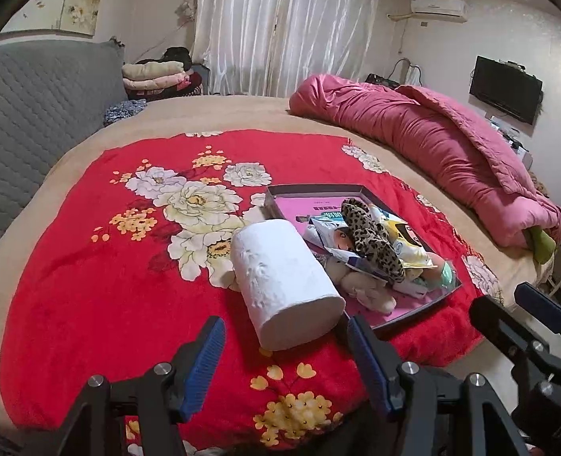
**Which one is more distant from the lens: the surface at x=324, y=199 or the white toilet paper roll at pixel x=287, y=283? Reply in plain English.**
Given the surface at x=324, y=199 and the white toilet paper roll at pixel x=287, y=283, the farther one from the lens is the surface at x=324, y=199.

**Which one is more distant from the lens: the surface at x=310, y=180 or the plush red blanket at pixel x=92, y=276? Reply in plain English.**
Given the surface at x=310, y=180 and the plush red blanket at pixel x=92, y=276, the farther one from the lens is the surface at x=310, y=180.

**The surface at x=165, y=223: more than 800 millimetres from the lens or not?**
No

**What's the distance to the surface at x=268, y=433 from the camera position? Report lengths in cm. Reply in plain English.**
Seen from the camera, the surface at x=268, y=433 lies at a depth of 18.3 centimetres.

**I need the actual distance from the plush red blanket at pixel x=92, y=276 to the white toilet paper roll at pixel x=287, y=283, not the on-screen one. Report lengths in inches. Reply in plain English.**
The segment joining the plush red blanket at pixel x=92, y=276 and the white toilet paper roll at pixel x=287, y=283 has a length of 10.9 inches.

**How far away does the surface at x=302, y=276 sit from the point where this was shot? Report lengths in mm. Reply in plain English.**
The surface at x=302, y=276 has a depth from the camera of 221 millimetres.

